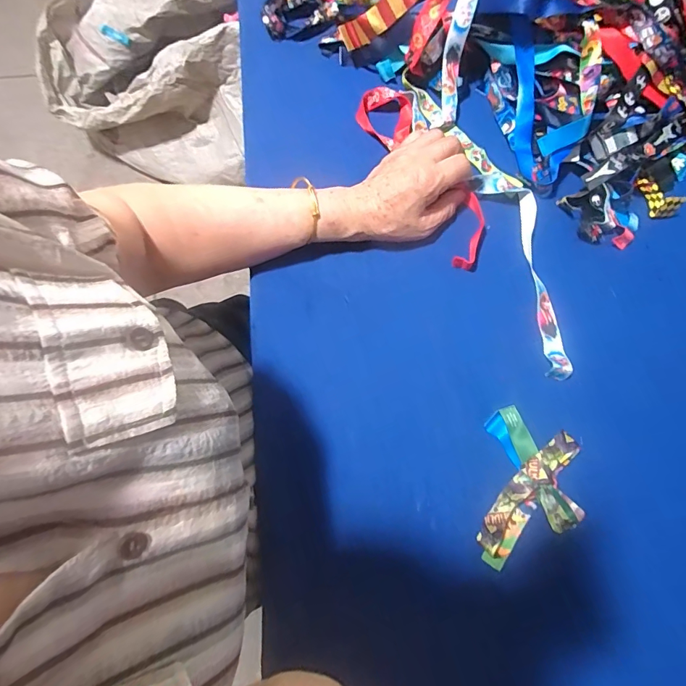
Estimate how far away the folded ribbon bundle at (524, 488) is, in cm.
36.6
